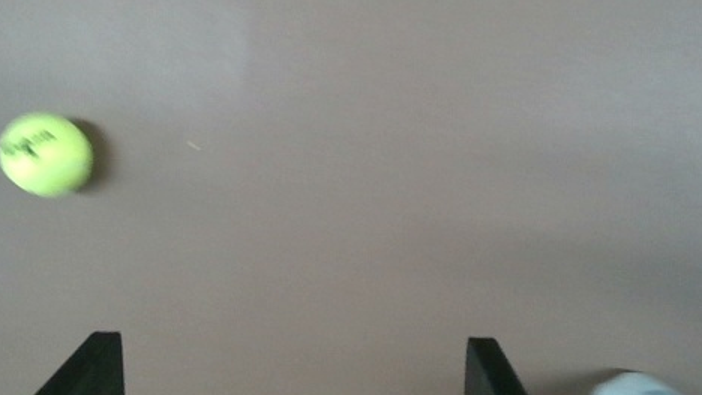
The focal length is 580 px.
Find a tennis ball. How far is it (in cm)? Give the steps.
Pixel: (45, 153)
Endpoints: (35, 194), (54, 116)
Span in pixels = √((54 - 35)² + (194 - 116)²) = 80 px
Actual span ≈ 6.8 cm
Distance from the camera = focal length × actual span / span in pixels = 580 × 6.8 / 80 = 49.3 cm
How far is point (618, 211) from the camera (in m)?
0.495
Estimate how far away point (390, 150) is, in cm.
50.8
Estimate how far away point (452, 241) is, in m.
0.510
